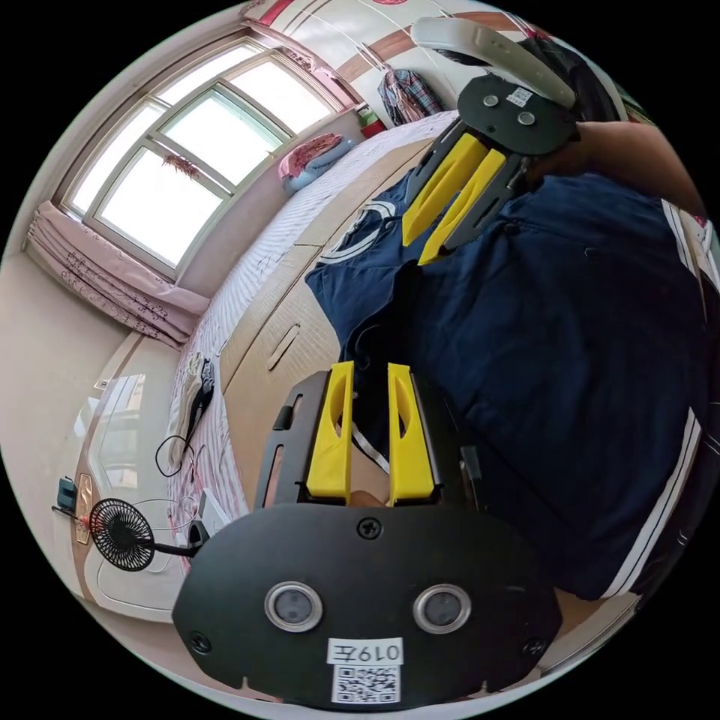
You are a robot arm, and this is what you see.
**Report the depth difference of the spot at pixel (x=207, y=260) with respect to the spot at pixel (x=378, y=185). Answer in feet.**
4.7

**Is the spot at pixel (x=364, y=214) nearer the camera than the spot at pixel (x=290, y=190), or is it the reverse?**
spot at pixel (x=364, y=214)

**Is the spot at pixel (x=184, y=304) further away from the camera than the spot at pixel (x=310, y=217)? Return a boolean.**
true

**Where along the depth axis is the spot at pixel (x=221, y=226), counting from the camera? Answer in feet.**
6.6

